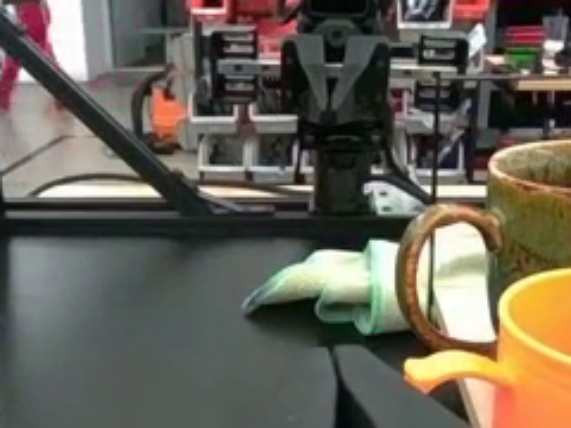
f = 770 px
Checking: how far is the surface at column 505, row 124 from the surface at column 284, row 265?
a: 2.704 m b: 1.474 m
a: 2.704 m
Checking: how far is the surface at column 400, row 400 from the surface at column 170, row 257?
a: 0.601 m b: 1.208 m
a: 0.601 m
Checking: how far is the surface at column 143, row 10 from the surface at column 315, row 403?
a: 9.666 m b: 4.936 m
b: 4.936 m
